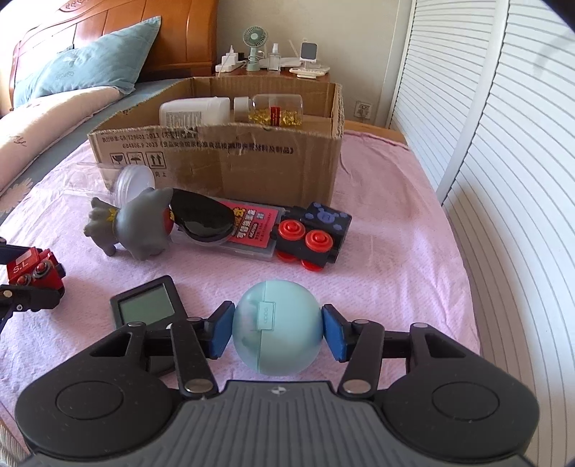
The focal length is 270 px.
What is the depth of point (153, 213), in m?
0.186
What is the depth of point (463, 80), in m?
0.470
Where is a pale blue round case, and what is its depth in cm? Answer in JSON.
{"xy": [280, 345], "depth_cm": 11.4}
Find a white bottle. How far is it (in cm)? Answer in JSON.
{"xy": [194, 111], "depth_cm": 29.2}
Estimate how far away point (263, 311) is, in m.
0.120
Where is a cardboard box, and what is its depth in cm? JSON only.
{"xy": [252, 164], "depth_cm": 21.5}
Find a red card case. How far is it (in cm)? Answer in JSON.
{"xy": [253, 226], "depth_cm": 22.0}
